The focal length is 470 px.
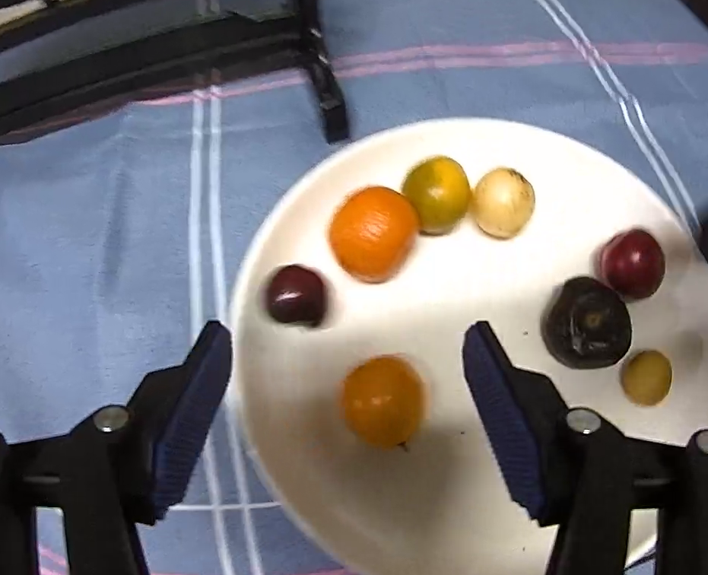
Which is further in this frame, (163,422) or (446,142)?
(446,142)

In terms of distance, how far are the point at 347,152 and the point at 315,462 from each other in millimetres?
160

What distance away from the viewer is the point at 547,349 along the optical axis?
8.90 inches

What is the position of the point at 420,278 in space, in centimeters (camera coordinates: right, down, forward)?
(3.5, -0.4, 24.6)

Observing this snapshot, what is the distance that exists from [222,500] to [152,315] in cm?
10.5

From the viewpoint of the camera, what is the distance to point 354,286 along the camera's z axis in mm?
243

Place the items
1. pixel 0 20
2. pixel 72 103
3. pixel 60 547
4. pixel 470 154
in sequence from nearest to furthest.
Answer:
1. pixel 60 547
2. pixel 470 154
3. pixel 72 103
4. pixel 0 20

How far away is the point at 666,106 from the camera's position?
0.290m

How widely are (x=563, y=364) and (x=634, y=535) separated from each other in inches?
3.85

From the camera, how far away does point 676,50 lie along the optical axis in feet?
1.051

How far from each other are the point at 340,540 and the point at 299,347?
0.095 meters

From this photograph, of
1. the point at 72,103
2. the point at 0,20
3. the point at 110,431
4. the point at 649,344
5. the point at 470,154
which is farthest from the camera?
the point at 0,20

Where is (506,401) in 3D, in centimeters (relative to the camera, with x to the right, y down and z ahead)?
(3.2, 2.5, 9.3)

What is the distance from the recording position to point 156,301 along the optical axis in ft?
0.792

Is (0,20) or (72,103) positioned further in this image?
(0,20)

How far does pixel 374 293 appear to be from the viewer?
0.242 meters

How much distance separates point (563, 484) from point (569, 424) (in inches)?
0.50

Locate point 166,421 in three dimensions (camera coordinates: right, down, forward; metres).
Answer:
(-0.034, 0.026, 0.080)

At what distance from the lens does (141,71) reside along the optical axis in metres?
0.280

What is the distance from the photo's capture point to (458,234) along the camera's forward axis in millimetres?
257

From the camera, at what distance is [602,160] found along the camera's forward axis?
0.808 feet

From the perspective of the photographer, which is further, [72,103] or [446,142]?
[72,103]
